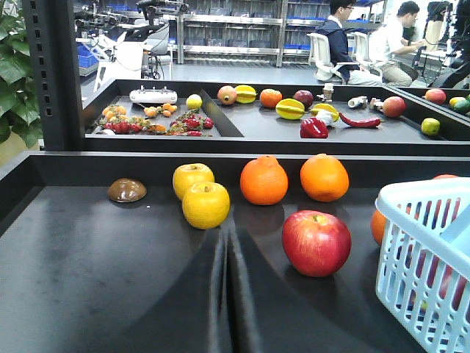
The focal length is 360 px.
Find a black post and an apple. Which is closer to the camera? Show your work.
Black post: at (49, 18), depth: about 68.3 cm
Apple: at (316, 237), depth: about 49.9 cm
Depths: 49.9 < 68.3
Answer: apple
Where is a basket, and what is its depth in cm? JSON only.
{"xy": [423, 271], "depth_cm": 39.6}
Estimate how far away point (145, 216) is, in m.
0.659
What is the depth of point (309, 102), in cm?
143.2
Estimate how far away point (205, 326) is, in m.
0.065
